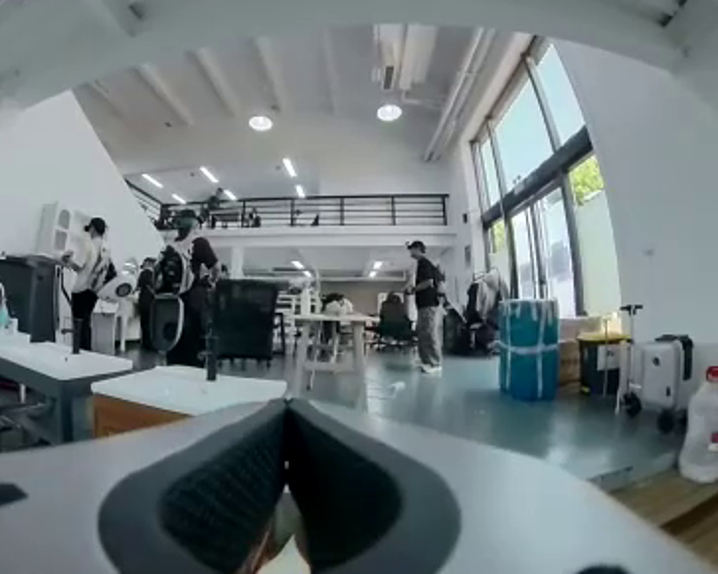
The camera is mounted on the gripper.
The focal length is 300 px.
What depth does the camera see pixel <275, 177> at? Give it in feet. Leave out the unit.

22.1

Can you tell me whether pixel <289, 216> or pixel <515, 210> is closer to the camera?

pixel <515, 210>

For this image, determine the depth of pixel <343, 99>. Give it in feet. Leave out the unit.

20.7

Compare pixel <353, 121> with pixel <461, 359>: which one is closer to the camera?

pixel <461, 359>

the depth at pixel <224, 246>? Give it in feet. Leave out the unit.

21.9

